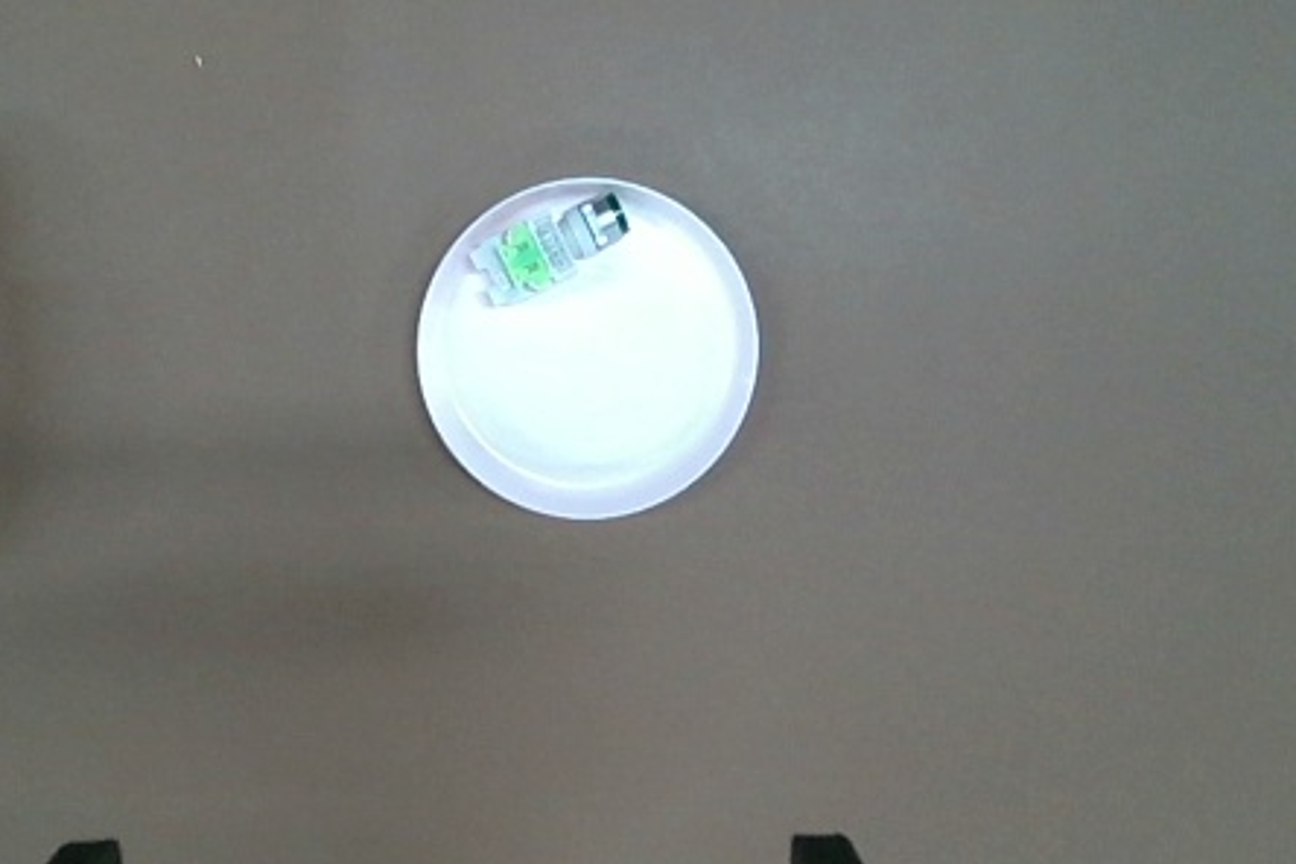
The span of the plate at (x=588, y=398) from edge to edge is 19 centimeters.
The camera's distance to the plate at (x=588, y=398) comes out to 63 centimeters.
